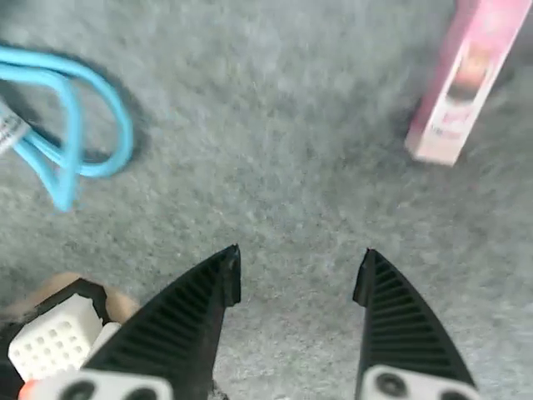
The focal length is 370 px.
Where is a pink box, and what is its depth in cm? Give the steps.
Pixel: (484, 31)
Endpoints: (439, 63), (491, 87)
Span in pixels = √((491 - 439)² + (87 - 63)²) = 57 px
Physical span ≈ 2.0 cm
Distance from the camera = focal length × physical span / span in pixels = 370 × 2.0 / 57 = 13.0 cm
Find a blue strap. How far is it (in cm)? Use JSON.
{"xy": [21, 66], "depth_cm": 15.0}
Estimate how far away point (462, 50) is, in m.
0.129
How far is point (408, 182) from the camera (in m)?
0.163
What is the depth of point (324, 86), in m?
0.147
